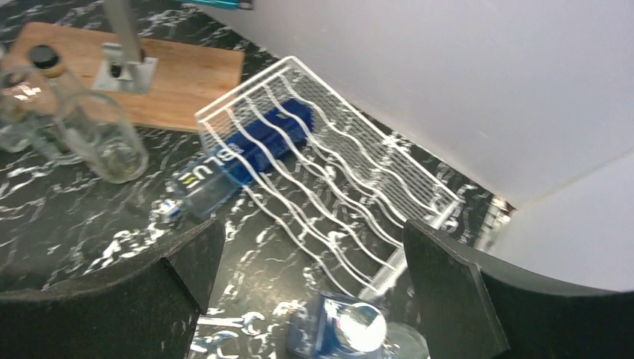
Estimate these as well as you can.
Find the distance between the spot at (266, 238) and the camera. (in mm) Looks like 570mm.
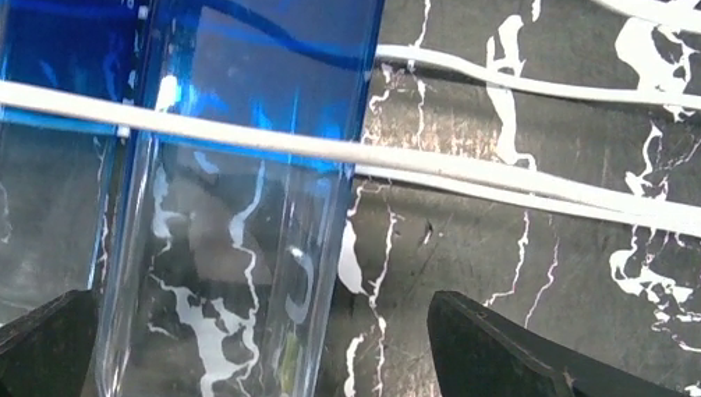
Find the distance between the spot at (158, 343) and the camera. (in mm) Looks like 146mm.
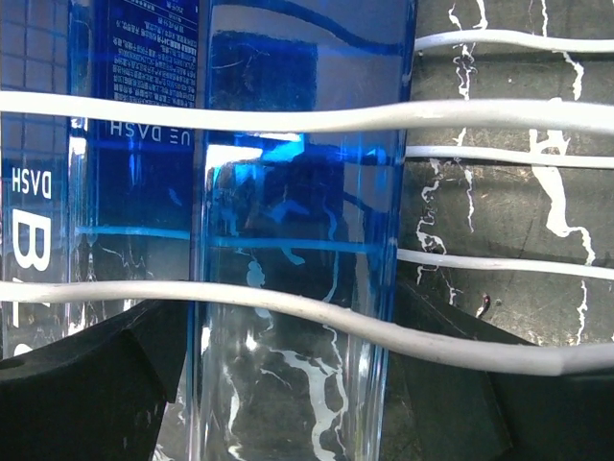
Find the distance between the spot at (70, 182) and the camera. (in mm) Looks like 128mm.
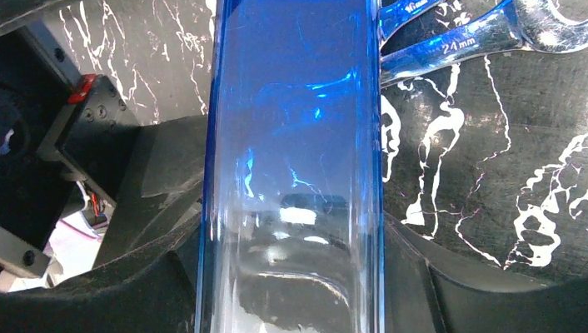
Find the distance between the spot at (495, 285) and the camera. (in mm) Looks like 65mm.
